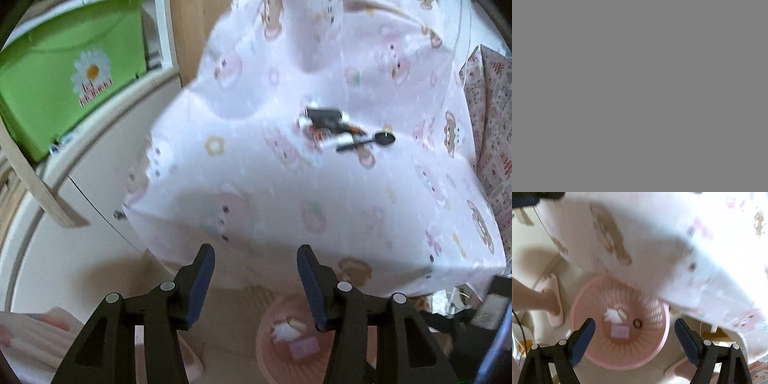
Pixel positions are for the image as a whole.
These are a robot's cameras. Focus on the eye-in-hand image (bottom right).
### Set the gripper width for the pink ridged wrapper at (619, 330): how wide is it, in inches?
2.9 in

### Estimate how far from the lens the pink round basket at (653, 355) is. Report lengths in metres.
0.213 m

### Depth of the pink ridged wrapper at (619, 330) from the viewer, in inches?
16.3 in

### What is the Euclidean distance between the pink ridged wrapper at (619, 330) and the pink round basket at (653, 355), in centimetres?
22.4 cm

